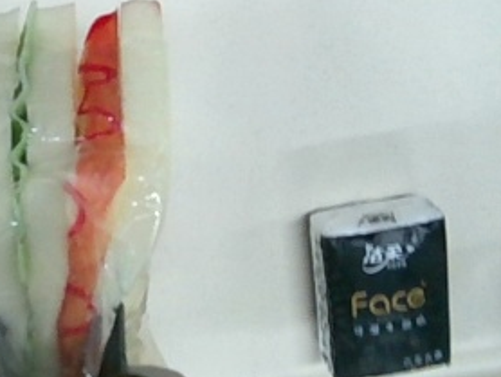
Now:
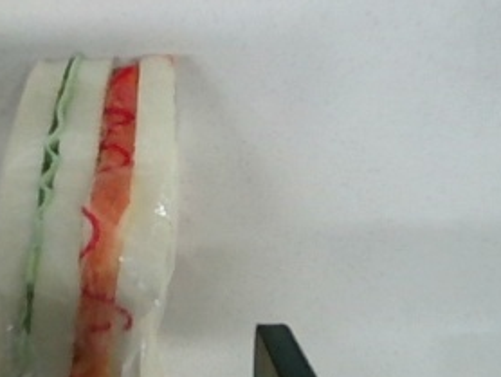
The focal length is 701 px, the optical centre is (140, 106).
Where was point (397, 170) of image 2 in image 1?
[233, 26]
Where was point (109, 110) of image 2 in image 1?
moved
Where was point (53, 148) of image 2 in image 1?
moved
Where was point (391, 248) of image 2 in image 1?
[238, 90]
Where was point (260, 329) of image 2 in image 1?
on the gripper
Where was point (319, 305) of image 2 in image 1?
[187, 145]
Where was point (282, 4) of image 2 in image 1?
out of view
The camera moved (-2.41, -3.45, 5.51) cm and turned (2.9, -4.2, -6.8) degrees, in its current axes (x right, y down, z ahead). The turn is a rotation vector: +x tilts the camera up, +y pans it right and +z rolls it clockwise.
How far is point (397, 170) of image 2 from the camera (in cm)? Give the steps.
Match in image 1: (233, 26)
Lens distortion: small
Corrected for the turn = (233, 26) rotated by (-2.9, 4.2, 6.8) degrees = (292, 76)
Disparity in x = 292 - 397 = -105 px
Pixels from centre = 292 - 140 = 152 px
Depth = (focal length × move right - pixels from centre × move ahead) / disparity = (701 × (-2.41) - 152 × 5.51) / (-105) = (-1689.41 - 837.52) / (-105) = -2526.93 / (-105) = 24.1 cm
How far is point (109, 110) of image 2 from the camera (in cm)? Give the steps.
Match in image 1: it moved, so can't triangulate
Depth by eye ≈ 21.5 cm
